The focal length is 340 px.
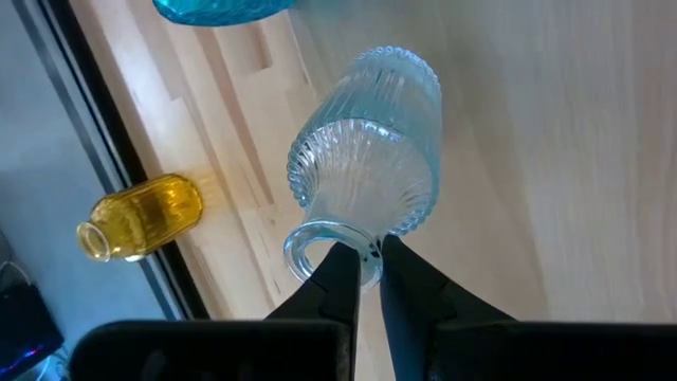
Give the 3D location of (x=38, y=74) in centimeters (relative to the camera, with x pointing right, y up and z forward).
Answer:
(-138.6, 54.4, 155.6)

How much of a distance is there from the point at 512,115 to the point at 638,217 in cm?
8.7

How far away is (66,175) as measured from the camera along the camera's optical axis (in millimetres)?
1725

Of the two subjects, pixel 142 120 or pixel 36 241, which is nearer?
pixel 142 120

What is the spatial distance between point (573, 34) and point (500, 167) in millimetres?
74

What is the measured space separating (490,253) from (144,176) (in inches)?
13.15

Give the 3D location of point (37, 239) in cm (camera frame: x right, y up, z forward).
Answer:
(-178.7, -27.4, 199.7)

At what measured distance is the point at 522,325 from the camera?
0.036 meters

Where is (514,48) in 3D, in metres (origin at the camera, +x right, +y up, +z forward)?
(0.091, 0.076, 0.178)

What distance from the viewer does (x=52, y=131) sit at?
1.652 m

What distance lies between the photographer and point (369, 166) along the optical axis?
11.8 centimetres

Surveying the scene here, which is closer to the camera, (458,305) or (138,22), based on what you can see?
(458,305)

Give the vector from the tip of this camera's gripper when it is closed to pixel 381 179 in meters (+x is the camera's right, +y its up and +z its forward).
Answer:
(0.004, 0.024, 0.008)

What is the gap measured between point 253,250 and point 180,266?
0.328 feet

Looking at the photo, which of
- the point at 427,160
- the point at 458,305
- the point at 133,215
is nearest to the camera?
the point at 458,305

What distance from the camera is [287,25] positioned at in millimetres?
257

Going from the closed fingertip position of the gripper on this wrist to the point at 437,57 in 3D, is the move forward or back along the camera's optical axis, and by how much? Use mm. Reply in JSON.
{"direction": "forward", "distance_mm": 82}

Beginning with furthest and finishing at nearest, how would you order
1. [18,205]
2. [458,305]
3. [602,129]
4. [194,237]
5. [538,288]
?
[18,205]
[194,237]
[538,288]
[602,129]
[458,305]

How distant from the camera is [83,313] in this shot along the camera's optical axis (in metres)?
2.105

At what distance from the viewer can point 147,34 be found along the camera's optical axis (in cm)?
30.0

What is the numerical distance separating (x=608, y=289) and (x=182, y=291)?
379 mm

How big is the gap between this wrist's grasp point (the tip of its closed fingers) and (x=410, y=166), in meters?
0.034

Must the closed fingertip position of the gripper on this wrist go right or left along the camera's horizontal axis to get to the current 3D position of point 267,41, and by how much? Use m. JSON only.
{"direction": "left", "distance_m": 0.068}

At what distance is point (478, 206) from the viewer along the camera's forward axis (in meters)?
0.211

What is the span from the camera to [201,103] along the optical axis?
11.99 inches

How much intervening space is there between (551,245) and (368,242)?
6.23 inches

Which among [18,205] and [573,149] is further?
[18,205]
